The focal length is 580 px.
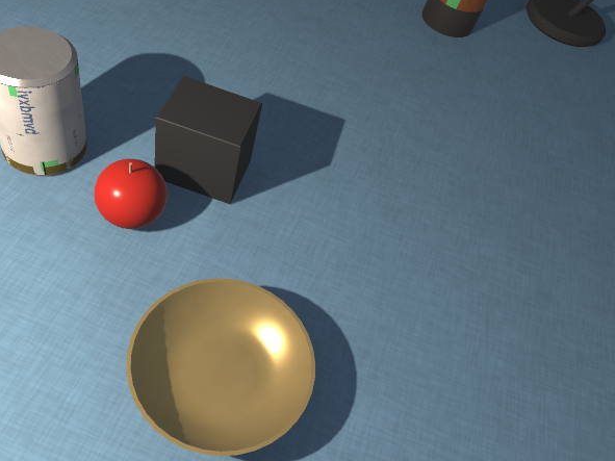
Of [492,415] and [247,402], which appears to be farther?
[492,415]

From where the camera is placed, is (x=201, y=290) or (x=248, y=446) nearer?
(x=248, y=446)

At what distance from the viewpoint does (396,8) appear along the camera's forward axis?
82.3 cm

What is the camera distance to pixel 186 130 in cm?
49.1

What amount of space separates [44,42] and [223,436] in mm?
340

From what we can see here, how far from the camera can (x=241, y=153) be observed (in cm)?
50.9

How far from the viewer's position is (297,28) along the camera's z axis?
2.439ft

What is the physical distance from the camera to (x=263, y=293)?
18.33 inches

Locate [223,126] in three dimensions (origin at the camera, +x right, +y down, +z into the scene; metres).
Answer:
(-0.073, -0.089, 0.499)

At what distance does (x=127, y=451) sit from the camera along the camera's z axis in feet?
1.320

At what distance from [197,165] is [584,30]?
65.1cm

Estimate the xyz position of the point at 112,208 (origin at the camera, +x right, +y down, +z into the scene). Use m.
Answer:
(-0.159, -0.018, 0.472)

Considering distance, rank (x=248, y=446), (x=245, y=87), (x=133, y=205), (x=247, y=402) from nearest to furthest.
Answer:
(x=248, y=446) → (x=247, y=402) → (x=133, y=205) → (x=245, y=87)

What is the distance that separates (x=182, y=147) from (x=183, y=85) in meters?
0.058

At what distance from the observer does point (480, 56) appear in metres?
0.796

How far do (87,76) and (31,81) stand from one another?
17.9cm

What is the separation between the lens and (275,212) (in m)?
0.557

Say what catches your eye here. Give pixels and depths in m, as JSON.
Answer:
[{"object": "can", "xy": [34, 99], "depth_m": 0.450}, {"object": "bowl", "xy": [221, 366], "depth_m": 0.450}, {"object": "box", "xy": [205, 138], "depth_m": 0.493}]
